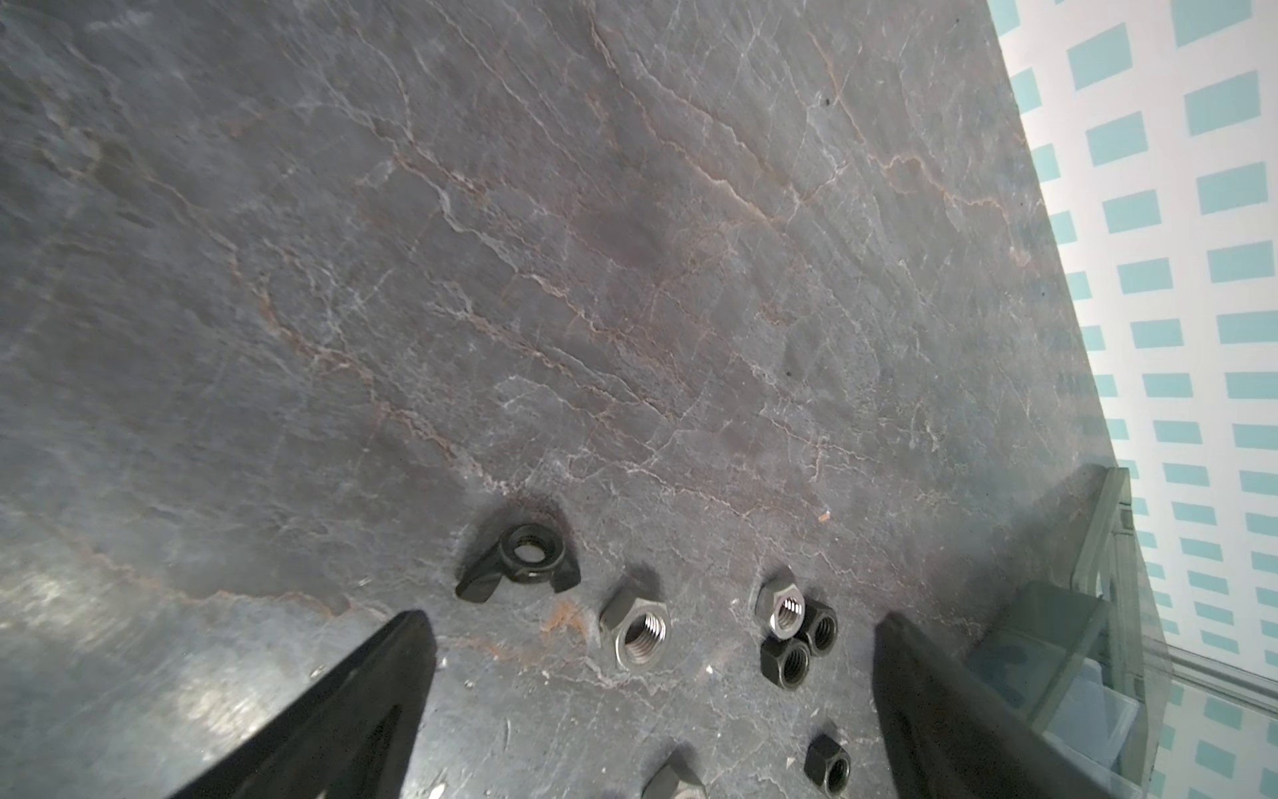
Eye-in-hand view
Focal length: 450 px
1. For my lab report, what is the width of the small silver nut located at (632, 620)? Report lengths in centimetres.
The small silver nut located at (632, 620) has a width of 2.7 cm.
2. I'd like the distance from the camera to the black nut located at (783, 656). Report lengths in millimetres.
In camera coordinates, the black nut located at (783, 656) has a depth of 199 mm.
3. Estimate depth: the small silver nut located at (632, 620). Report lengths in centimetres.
In this image, the depth of the small silver nut located at (632, 620) is roughly 15.7 cm.
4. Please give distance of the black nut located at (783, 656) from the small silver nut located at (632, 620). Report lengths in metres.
The direct distance between the black nut located at (783, 656) and the small silver nut located at (632, 620) works out to 0.085 m.
